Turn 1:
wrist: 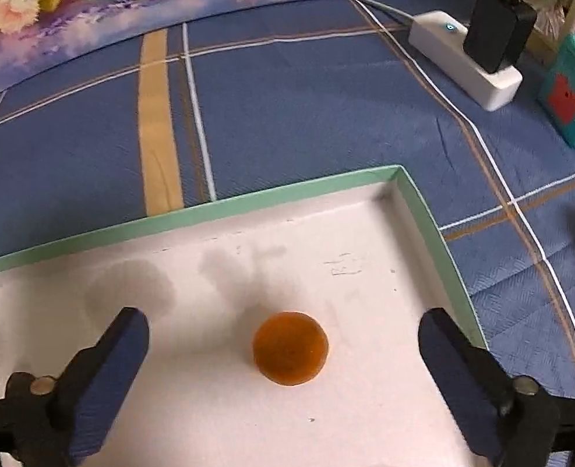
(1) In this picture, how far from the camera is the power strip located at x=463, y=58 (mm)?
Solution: 255 mm.
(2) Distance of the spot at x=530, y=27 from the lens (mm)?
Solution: 201 mm.
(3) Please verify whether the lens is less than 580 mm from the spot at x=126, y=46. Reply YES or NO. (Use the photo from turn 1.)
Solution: YES.
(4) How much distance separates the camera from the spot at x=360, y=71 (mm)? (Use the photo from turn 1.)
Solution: 276 mm.
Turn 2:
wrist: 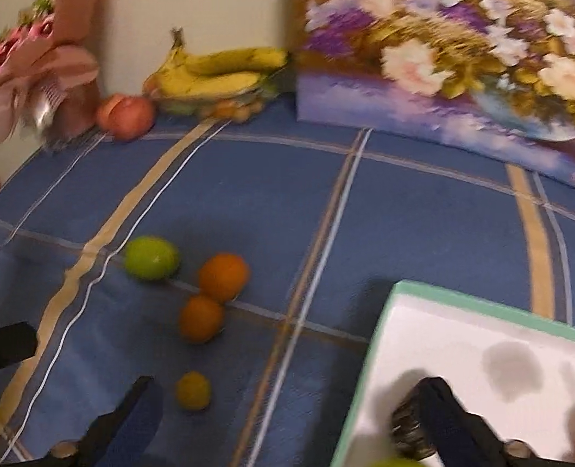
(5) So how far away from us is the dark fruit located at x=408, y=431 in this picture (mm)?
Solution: 150 mm.
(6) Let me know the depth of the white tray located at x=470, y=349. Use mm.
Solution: 206 mm.
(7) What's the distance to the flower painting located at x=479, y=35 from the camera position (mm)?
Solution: 295 mm.
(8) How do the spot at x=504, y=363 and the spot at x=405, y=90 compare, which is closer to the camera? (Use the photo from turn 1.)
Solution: The spot at x=504, y=363.
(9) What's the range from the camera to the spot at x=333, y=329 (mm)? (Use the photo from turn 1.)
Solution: 184 mm.
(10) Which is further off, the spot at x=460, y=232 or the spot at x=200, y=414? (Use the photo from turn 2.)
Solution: The spot at x=460, y=232.
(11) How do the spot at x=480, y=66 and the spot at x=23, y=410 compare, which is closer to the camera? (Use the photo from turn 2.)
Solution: The spot at x=23, y=410.
